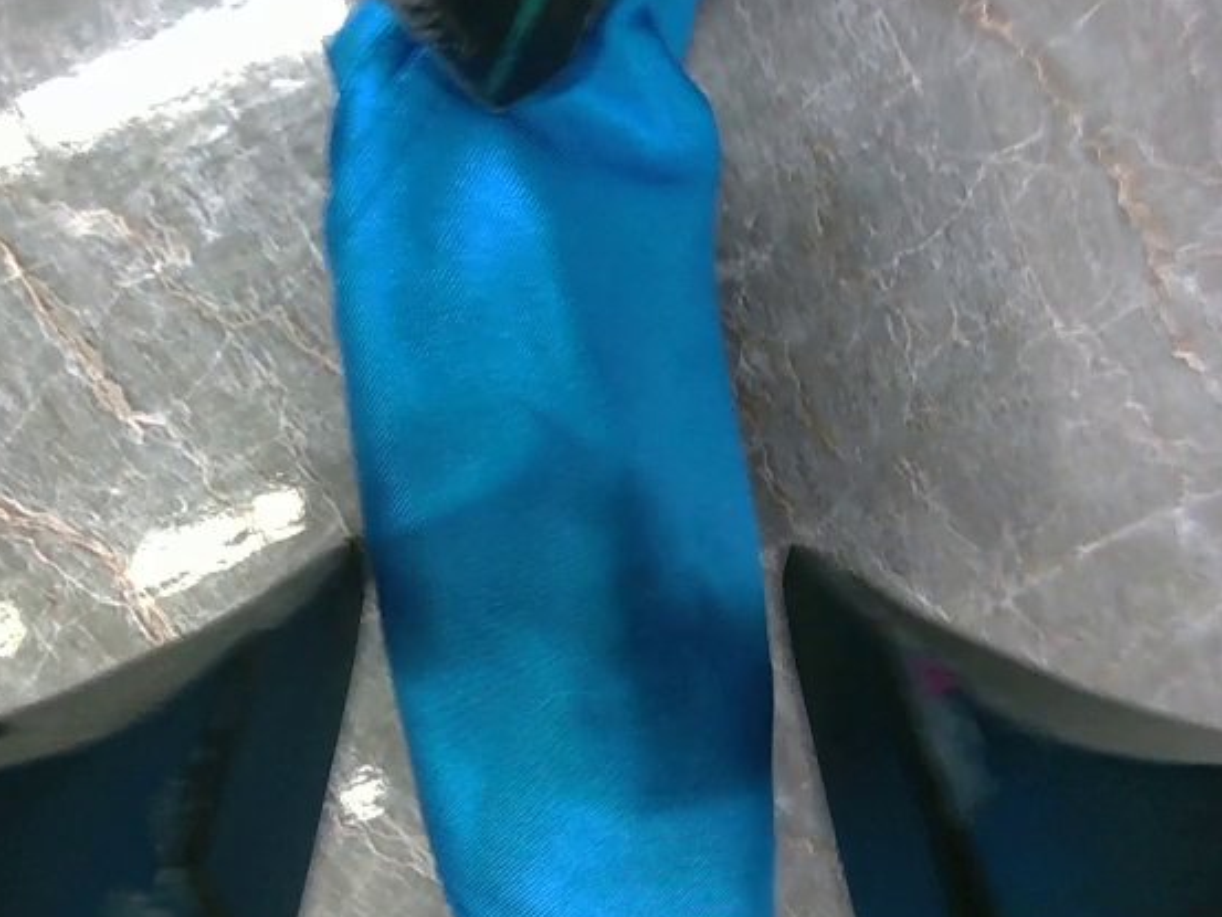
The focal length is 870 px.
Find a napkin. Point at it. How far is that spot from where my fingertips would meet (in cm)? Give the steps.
Where the fingertips would meet: at (572, 569), depth ≈ 14.9 cm
Napkin: at (544, 356), depth ≈ 11.6 cm
Forward = object depth - fingertip depth = 11.6 - 14.9 = -3.3 cm
Right of the fingertips ≈ -0.3 cm
Down from the fingertips ≈ -3.3 cm
Total distance = √(forward² + right² + down²) = √((-3.3)² + (-0.3)² + (-3.3)²) = 4.7 cm
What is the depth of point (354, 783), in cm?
16.7
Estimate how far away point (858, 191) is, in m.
0.142
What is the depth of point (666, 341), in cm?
12.5
